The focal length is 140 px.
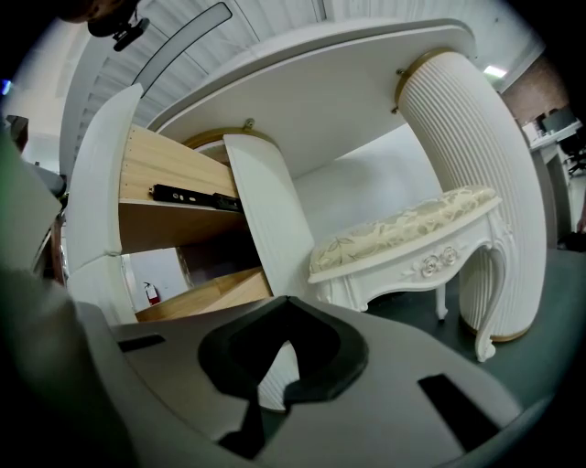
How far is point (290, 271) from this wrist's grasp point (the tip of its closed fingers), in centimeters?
15.8

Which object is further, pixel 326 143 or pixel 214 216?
pixel 326 143

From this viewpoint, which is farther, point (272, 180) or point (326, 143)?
point (326, 143)

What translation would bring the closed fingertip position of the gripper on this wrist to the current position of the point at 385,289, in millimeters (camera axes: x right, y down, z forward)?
(131, 26, 49)

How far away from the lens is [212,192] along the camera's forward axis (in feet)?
0.652

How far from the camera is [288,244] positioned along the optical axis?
0.279 metres

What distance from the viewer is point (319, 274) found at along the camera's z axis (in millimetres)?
177

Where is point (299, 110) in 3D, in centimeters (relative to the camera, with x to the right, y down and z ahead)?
(2.0, -29.3, 27.4)

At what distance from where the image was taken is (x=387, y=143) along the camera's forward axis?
0.548 meters

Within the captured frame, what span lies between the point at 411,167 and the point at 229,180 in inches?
31.21

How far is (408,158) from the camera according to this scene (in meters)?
0.522

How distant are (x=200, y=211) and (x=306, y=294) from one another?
24.0 cm

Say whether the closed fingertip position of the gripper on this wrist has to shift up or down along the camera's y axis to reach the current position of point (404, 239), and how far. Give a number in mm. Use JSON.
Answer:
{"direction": "up", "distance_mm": 42}

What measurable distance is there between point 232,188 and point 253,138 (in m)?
0.146

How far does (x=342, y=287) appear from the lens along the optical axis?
171 mm

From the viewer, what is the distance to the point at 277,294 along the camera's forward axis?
0.235m

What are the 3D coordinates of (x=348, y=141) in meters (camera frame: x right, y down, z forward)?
(0.225, -0.354, 0.471)

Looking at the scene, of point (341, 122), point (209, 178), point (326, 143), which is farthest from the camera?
point (326, 143)

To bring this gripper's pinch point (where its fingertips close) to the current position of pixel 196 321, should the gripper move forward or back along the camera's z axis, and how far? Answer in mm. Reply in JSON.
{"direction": "back", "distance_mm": 50}

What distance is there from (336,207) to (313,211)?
11.2 cm

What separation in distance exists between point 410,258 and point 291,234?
8.45 inches

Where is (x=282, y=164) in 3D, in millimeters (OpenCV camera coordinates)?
(-25, -179, 356)

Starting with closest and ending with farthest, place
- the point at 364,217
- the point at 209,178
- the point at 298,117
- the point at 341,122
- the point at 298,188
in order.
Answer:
the point at 209,178 → the point at 298,117 → the point at 341,122 → the point at 364,217 → the point at 298,188

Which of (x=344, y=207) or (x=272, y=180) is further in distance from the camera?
(x=344, y=207)

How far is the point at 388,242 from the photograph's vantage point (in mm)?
151

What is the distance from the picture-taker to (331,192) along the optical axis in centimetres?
64.0

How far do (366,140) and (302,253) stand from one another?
0.562m
